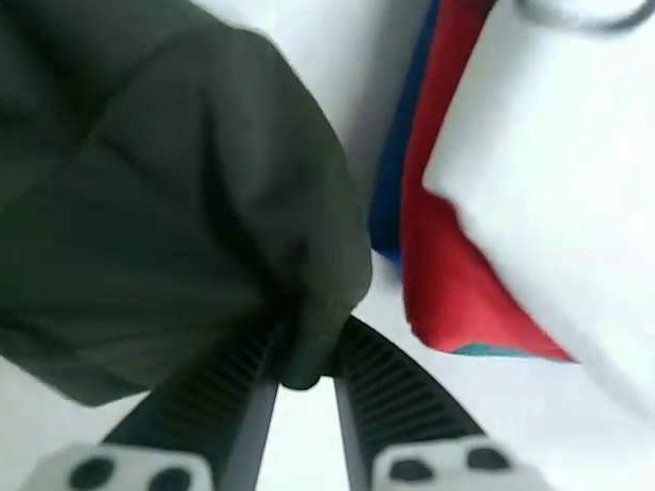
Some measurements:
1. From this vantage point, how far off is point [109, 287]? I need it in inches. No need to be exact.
6 in
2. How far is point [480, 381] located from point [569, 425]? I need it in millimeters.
38 mm
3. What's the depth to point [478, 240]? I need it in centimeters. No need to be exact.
10 cm
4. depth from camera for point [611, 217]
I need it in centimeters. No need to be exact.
9 cm
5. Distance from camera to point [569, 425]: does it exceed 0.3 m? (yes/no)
no
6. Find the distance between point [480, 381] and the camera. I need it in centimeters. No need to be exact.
17 cm
